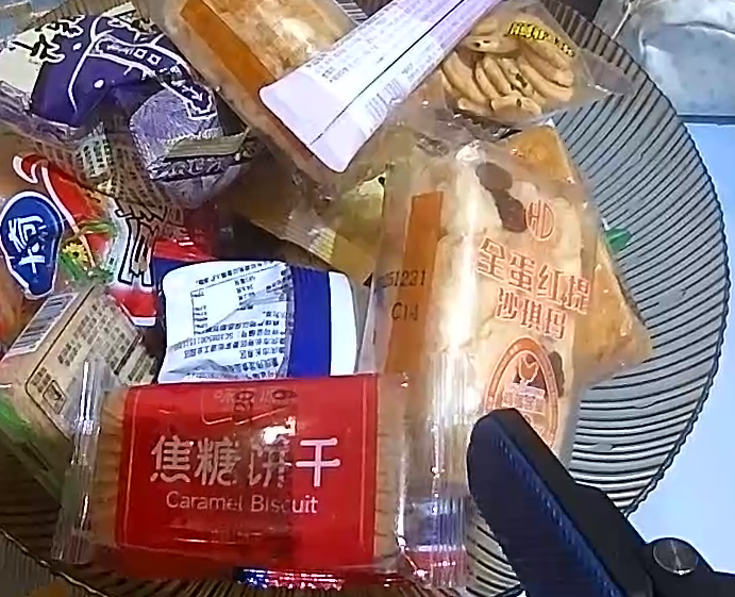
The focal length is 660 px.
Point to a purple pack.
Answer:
(121,104)

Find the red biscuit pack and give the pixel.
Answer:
[249, 477]

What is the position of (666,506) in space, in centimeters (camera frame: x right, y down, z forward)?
(12.0, 8.0, 22.7)

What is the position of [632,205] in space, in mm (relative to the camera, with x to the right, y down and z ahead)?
(100, -31, 228)

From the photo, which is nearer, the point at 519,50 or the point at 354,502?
the point at 354,502

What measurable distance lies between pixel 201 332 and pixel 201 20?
0.09 metres

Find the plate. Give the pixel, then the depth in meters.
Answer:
(674, 285), 0.201 meters

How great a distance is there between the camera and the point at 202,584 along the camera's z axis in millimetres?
135

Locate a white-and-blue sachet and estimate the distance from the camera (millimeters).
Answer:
(249,333), 162 millimeters

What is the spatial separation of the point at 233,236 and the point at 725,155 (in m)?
0.29

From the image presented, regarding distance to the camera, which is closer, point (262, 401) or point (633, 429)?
point (262, 401)

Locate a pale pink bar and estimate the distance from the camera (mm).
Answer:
[387, 51], 161 mm

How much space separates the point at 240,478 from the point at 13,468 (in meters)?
0.07

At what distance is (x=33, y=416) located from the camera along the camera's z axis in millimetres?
134

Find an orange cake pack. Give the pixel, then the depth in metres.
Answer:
[504,296], 0.152 metres

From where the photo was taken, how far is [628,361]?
0.599 ft

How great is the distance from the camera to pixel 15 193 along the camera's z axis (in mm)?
171

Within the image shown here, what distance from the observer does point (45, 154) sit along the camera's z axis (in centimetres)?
17.7

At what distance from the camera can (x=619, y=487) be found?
157 millimetres

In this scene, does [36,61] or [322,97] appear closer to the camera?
[322,97]

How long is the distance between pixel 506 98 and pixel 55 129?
0.464 feet

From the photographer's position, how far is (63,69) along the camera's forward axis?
0.17 metres

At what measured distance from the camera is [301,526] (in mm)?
121
